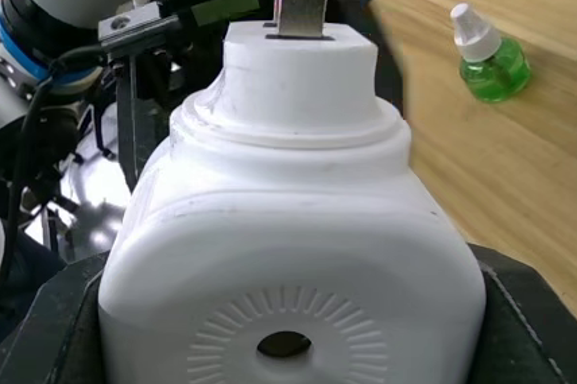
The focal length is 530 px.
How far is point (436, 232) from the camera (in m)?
0.069
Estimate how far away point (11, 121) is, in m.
0.303
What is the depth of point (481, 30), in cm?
40.1
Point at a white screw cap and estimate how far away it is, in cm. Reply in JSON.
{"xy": [475, 38], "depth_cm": 40.3}
